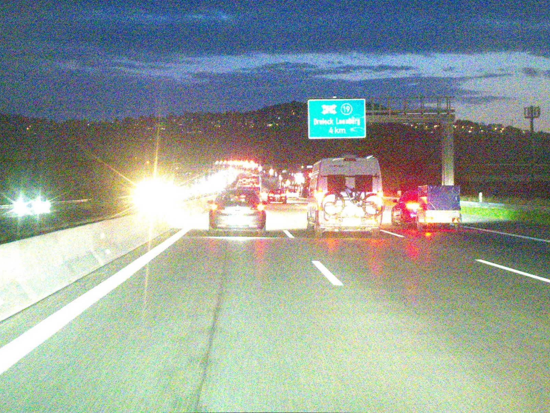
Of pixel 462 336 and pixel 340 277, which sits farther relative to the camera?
pixel 340 277

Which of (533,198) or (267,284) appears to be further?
(533,198)

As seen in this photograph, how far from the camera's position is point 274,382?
941 centimetres

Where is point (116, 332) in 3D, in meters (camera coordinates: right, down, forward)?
(-1.68, 1.33, 12.44)

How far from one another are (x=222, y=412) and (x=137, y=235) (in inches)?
813

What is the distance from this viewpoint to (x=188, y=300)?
1610cm

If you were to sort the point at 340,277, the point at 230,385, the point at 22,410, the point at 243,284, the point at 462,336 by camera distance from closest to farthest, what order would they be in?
the point at 22,410 → the point at 230,385 → the point at 462,336 → the point at 243,284 → the point at 340,277

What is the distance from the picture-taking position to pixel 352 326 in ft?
43.5

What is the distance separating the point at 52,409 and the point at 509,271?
50.0 ft

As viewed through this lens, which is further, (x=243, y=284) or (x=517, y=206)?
(x=517, y=206)

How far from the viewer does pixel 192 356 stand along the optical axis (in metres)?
10.8

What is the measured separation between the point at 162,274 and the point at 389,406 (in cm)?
1265

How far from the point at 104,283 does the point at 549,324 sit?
25.2 feet

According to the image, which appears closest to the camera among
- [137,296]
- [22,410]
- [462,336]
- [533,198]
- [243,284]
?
[22,410]

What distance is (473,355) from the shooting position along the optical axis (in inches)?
434

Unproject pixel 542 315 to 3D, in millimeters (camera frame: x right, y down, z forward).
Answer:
(3296, 1333, 14560)

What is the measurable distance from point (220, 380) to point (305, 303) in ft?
20.9

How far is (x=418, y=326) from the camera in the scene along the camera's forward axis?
43.8 ft

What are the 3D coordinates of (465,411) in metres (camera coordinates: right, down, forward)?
(1.33, 1.42, 8.23)

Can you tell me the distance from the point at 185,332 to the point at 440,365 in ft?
10.6

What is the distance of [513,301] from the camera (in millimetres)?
16413

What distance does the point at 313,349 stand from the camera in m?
11.4

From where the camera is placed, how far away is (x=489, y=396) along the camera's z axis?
871 centimetres
